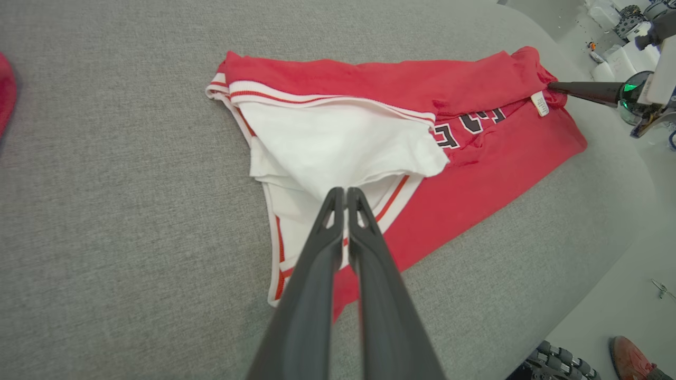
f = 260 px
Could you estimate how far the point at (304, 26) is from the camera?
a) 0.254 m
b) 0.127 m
a
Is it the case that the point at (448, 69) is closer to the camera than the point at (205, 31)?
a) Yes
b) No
b
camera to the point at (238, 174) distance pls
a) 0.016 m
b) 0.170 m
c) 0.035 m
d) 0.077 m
b
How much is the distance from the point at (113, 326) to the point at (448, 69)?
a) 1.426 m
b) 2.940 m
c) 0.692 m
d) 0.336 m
d
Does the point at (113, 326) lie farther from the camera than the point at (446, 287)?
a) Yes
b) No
b
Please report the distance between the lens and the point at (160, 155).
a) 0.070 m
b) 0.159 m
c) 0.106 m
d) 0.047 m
b
